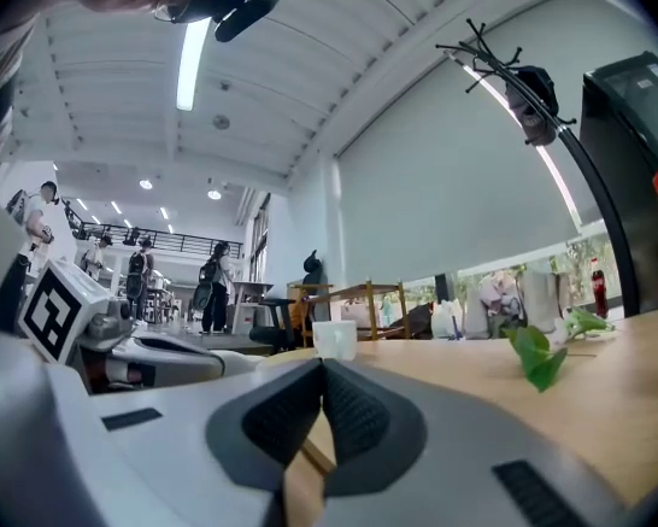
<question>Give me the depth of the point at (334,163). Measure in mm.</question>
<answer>2348 mm.</answer>
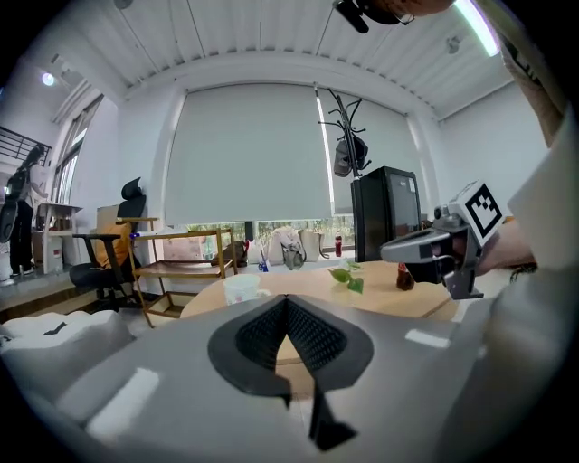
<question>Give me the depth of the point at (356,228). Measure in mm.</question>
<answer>863 mm.</answer>
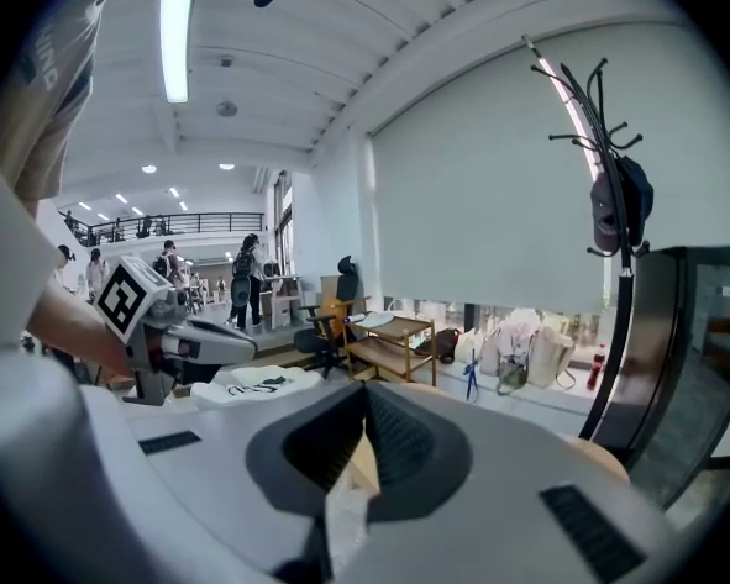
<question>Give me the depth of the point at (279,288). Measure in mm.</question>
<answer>2684 mm.</answer>
